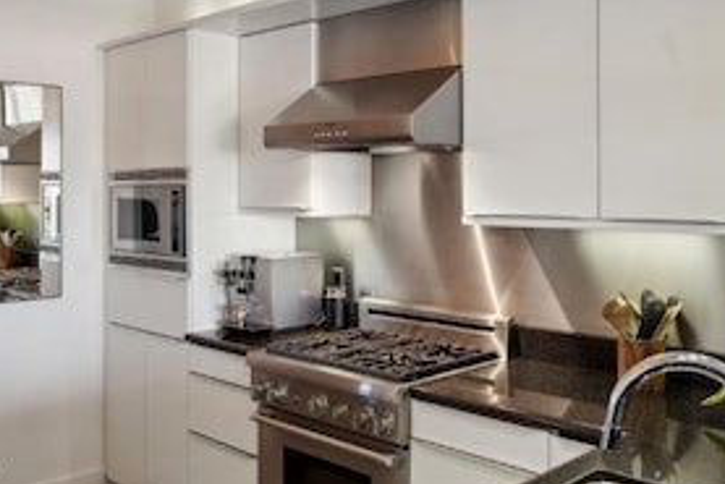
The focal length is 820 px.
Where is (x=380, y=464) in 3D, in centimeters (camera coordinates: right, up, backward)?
(5, -71, -272)

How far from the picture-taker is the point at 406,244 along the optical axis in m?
3.41

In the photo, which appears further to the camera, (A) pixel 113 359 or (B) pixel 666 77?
(A) pixel 113 359

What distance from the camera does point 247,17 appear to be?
330 cm

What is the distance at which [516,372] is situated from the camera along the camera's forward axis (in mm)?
2840

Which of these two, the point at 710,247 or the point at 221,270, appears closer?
the point at 710,247

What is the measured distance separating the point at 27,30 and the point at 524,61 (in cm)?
240

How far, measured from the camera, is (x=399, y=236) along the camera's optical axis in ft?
11.3

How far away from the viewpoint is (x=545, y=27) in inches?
104

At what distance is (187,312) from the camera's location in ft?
11.6

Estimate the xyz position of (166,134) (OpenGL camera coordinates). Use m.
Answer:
(-0.89, 0.49, -3.60)

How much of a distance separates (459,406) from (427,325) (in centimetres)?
82

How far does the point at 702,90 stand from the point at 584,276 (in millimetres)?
813

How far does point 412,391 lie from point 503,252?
73 cm

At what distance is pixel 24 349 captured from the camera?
3814mm

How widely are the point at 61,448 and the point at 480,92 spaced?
267 cm

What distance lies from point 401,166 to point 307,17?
29.0 inches

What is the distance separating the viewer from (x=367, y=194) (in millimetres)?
3518

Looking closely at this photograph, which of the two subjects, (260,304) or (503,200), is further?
(260,304)

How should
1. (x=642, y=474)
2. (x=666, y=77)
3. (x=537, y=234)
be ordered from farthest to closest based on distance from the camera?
(x=537, y=234), (x=666, y=77), (x=642, y=474)

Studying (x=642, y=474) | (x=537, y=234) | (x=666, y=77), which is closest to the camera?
(x=642, y=474)

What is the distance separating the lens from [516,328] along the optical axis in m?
3.05

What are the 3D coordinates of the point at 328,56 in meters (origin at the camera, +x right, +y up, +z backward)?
(-0.15, 0.78, -3.35)
